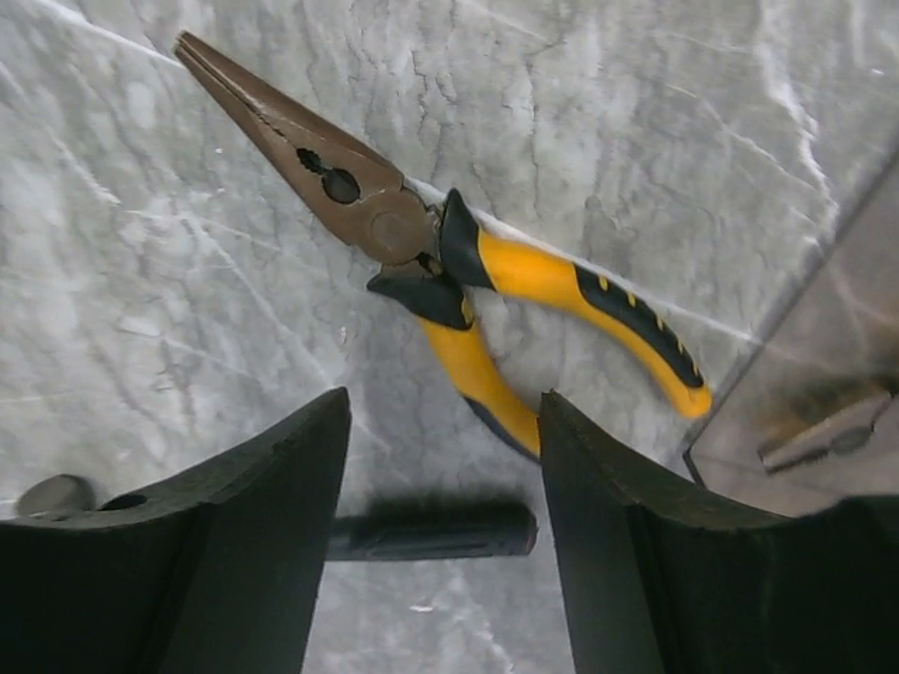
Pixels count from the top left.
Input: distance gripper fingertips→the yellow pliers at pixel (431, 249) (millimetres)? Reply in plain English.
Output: The straight-line distance between the gripper tips and the yellow pliers at pixel (431, 249) is 41mm.
